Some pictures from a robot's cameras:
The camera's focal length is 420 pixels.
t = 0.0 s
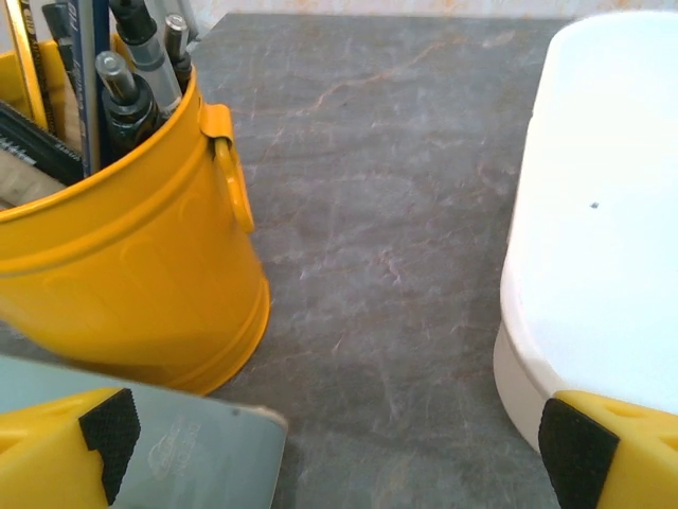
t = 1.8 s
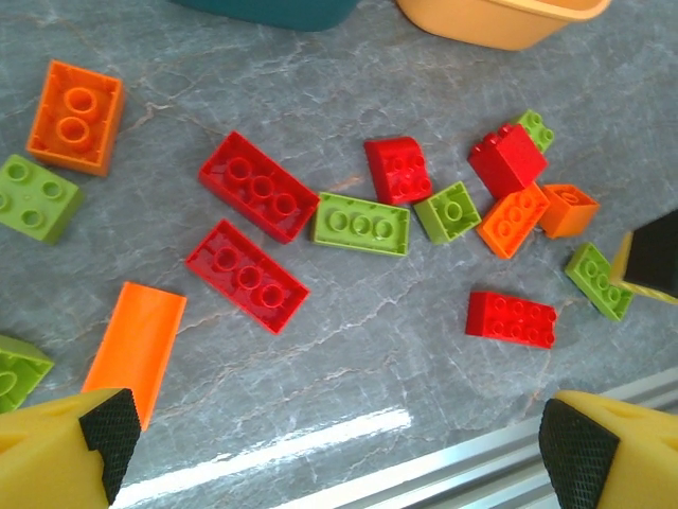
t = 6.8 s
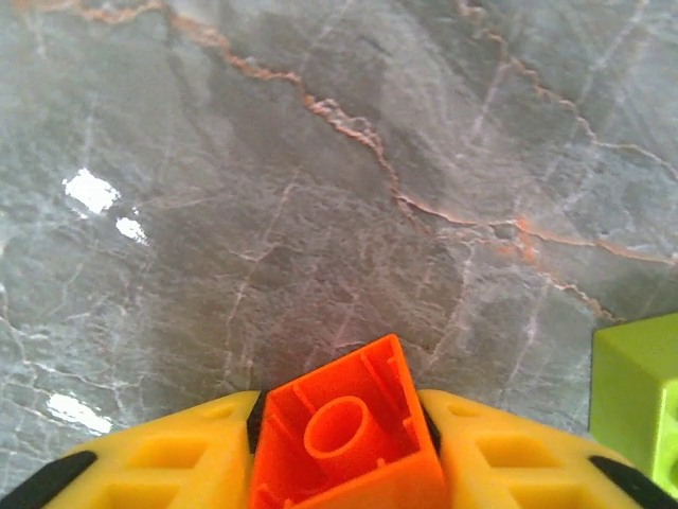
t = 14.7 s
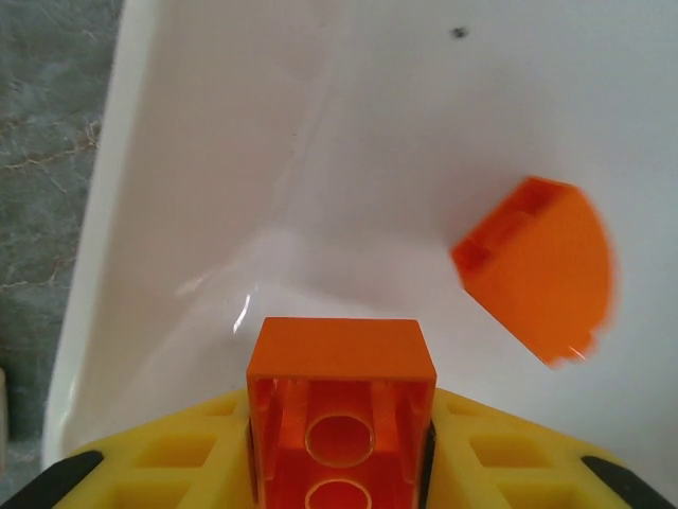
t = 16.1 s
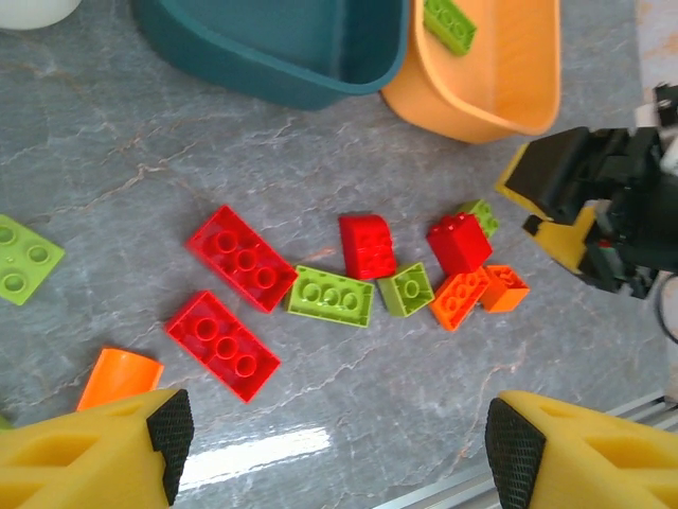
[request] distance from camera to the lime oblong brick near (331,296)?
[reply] 29.1 centimeters
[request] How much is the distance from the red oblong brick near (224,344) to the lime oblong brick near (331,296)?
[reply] 8.3 centimeters
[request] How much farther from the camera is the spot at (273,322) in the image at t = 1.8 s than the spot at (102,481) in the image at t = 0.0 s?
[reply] 15.2 centimeters
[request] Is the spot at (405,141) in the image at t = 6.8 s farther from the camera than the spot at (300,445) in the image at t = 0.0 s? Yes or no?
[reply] no
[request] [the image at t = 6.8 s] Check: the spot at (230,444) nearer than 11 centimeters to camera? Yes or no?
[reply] yes
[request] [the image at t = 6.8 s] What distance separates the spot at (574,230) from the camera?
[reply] 8.3 centimeters
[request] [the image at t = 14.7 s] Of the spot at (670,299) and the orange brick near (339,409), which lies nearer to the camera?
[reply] the orange brick near (339,409)
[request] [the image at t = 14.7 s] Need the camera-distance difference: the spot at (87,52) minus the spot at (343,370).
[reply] 6.1 centimeters
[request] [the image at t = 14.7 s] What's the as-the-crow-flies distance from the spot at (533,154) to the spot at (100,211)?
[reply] 13.7 centimeters
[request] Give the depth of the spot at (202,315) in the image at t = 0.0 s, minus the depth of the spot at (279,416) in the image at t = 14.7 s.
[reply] 6.7 centimeters
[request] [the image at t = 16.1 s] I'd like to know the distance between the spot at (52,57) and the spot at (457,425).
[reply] 38.4 centimeters
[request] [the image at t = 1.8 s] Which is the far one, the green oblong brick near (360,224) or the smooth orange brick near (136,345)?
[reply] the green oblong brick
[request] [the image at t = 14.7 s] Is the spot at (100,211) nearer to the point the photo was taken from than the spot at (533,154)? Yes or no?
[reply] no
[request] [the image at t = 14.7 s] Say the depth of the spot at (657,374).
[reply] 12.1 centimeters
